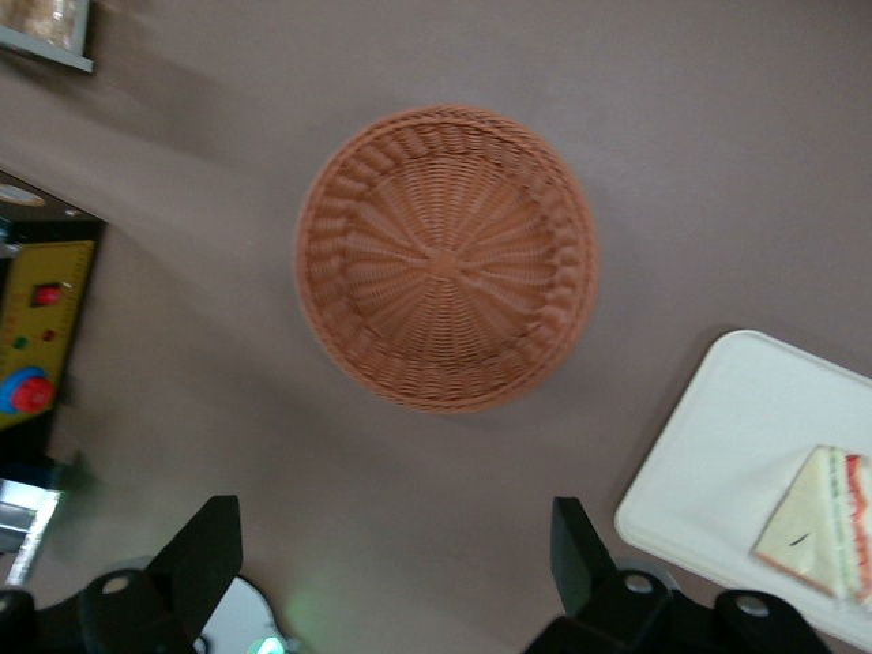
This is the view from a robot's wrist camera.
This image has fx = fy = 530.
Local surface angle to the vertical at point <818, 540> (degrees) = 90
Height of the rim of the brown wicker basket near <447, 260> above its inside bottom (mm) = 47
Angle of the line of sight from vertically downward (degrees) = 15
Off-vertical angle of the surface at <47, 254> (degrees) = 1
